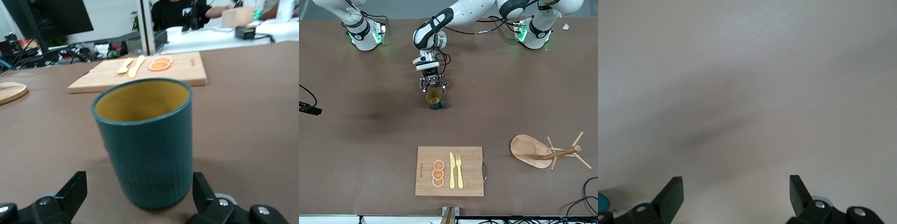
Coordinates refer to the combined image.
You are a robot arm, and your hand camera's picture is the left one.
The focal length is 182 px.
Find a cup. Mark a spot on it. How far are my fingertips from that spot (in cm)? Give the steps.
Where the fingertips would meet: pixel (139, 182), depth ~ 16.4 cm
Cup: pixel (144, 140), depth ~ 12.0 cm
Forward = object depth - fingertip depth = 12.0 - 16.4 = -4.4 cm
Right of the fingertips ~ 0.6 cm
Down from the fingertips ~ -4.5 cm
Straight-line distance = sqrt(forward**2 + right**2 + down**2) = sqrt((-4.4)**2 + 0.6**2 + (-4.5)**2) = 6.3 cm
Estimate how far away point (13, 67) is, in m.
0.84
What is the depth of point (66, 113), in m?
0.35
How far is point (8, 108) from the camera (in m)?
0.42
